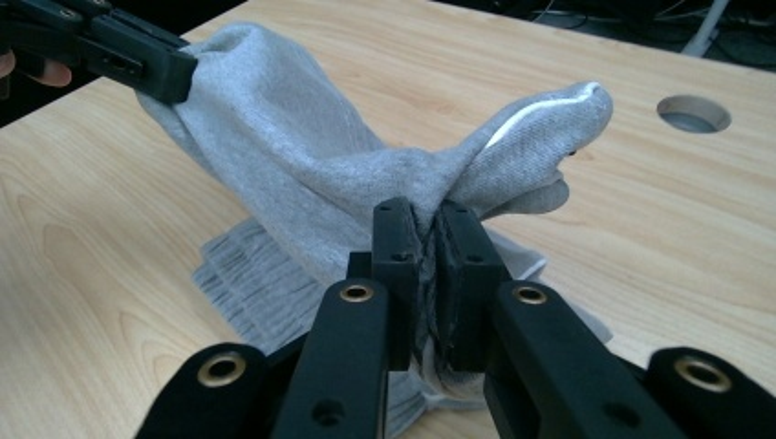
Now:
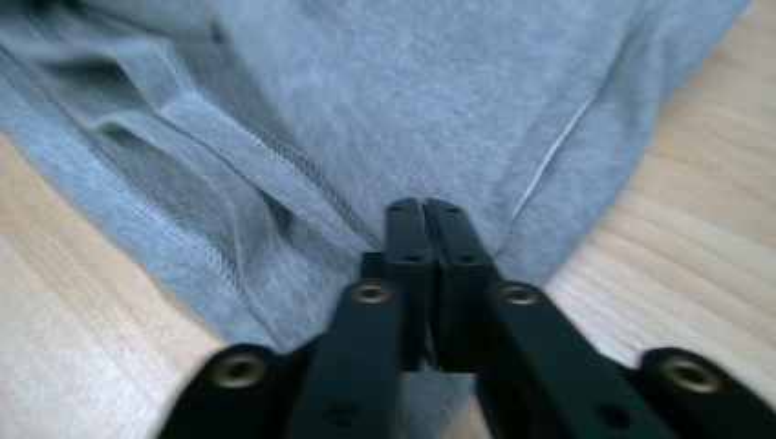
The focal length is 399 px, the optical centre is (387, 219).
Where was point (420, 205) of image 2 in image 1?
moved
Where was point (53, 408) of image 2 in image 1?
out of view
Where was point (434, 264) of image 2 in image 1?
on the gripper
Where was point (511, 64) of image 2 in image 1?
hidden
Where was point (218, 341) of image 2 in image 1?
out of view
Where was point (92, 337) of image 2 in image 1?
out of view
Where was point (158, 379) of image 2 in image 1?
out of view
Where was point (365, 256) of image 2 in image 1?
on the gripper
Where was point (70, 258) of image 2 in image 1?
out of view
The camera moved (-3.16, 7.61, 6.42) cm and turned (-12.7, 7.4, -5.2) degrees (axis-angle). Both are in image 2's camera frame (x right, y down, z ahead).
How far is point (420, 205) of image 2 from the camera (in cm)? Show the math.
Same point in image 1: it moved, so can't triangulate
Depth by eye ≈ 10.6 cm
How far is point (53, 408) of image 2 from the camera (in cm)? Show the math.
Same point in image 1: out of view, so can't triangulate
Depth by eye ≈ 10.3 cm
